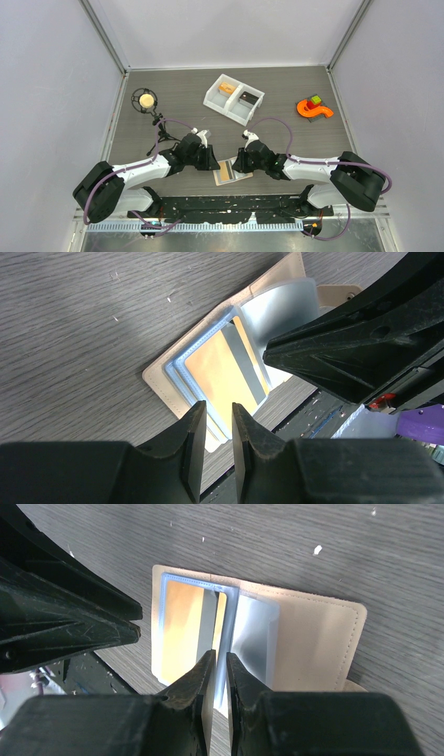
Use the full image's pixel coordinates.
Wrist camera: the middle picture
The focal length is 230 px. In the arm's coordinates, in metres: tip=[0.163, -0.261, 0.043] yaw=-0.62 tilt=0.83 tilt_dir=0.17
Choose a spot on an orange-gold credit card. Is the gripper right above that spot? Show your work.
Orange-gold credit card: pixel (219, 375)
Going straight down, the gripper lands at: (200, 397)
Offset right in the picture ≈ 0.018 m
Offset up in the picture ≈ 0.013 m
Picture right, in the arm's axes = (cos(yaw), sin(yaw)) = (cos(-0.62), sin(-0.62)) = (0.814, -0.581)
Picture up, in the arm's axes = (-sin(yaw), cos(yaw)) = (0.581, 0.814)
Move = offset right · picture right + offset up · picture up = 0.018 · (0.814, -0.581) + 0.013 · (0.581, 0.814) = (0.022, 0.000) m
Goal = tip + move = (0.163, -0.261) + (0.022, 0.000) = (0.185, -0.261) m
Distance to move = √(0.022² + 0.000²) = 0.022 m
Lined up (within 0.02 m)? 0.022 ≥ 0.02, so no
